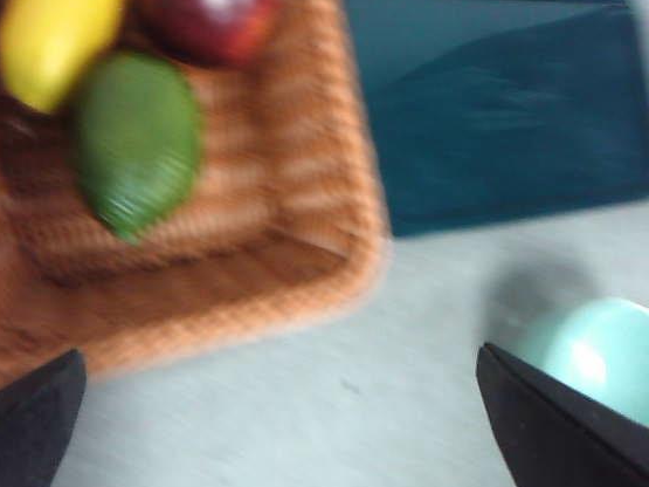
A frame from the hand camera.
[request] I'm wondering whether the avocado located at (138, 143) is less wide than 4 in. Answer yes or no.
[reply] Yes
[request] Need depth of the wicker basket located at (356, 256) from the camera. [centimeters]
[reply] About 25.6 cm.
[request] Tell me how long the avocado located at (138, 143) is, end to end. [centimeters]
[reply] around 8.2 cm
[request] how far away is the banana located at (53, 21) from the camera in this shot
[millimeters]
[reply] Its depth is about 234 mm.
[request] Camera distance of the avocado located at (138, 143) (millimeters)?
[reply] Roughly 230 mm from the viewpoint.
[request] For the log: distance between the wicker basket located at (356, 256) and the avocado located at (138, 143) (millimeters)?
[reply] ~113 mm
